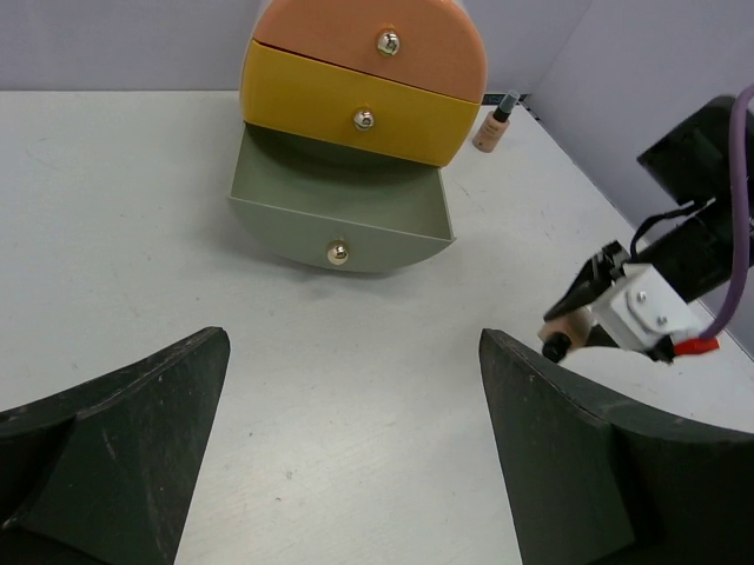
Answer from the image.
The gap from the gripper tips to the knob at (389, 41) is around 32.5 cm.
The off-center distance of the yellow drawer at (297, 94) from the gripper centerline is 6.3 cm to the left.
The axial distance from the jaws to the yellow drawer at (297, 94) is 32.7 cm.
